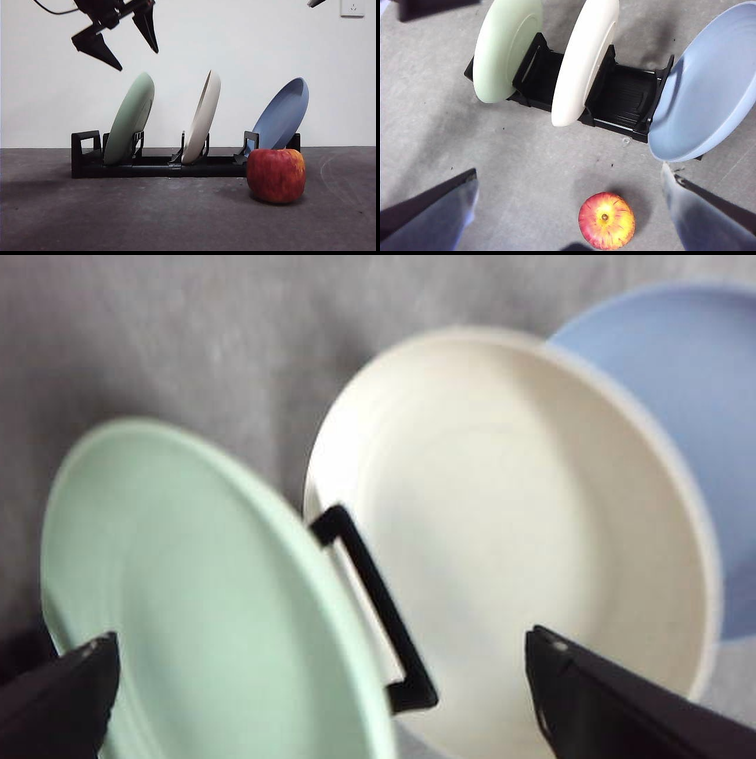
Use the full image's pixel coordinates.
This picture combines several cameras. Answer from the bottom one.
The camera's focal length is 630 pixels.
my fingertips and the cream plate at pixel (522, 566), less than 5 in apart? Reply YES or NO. NO
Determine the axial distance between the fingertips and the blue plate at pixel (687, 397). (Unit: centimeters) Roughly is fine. 23 cm
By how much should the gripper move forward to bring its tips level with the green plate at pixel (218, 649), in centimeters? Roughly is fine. 9 cm
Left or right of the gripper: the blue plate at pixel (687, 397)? right
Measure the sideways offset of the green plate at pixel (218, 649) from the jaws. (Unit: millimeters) 39 mm left
